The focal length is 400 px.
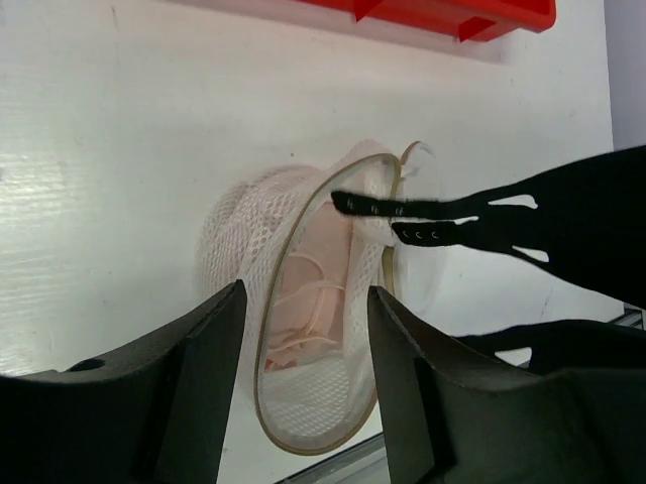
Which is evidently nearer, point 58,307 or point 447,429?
point 447,429

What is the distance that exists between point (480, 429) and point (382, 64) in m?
0.409

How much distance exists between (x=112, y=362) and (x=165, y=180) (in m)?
0.244

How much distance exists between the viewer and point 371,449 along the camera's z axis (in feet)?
1.293

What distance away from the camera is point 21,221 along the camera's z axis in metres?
0.252

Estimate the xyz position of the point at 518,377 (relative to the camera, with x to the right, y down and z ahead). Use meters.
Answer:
(0.031, 0.021, 0.062)

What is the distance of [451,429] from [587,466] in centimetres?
2.5

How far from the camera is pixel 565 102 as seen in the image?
57.7cm

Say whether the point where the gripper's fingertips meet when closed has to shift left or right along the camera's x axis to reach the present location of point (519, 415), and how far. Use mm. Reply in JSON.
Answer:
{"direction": "right", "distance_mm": 27}

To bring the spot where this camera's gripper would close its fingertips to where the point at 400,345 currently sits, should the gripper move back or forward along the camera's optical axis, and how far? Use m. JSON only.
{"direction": "back", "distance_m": 0.059}

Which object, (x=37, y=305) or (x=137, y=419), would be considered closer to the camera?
(x=137, y=419)

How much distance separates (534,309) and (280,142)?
0.420 metres

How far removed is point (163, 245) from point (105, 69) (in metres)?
0.131

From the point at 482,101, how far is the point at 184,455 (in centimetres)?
50.8

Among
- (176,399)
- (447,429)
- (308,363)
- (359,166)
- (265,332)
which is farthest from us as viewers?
(308,363)

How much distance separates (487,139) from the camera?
48.5 centimetres

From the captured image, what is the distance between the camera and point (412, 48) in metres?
0.423

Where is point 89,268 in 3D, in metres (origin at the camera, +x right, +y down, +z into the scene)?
(-0.161, 0.017, 0.271)

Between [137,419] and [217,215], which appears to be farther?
[217,215]

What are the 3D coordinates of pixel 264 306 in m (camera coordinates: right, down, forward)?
(-0.029, 0.031, 0.201)

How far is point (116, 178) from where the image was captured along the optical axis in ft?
0.918

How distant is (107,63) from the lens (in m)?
0.277

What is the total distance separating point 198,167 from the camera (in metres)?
0.309

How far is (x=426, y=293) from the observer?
0.419 metres

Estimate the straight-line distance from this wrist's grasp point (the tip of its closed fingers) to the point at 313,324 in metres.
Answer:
0.140

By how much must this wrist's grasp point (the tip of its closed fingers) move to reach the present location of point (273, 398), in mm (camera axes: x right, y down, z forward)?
(-24, 77, 93)

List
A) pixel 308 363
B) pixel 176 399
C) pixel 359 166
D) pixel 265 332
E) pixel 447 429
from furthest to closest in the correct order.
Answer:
1. pixel 308 363
2. pixel 359 166
3. pixel 265 332
4. pixel 176 399
5. pixel 447 429
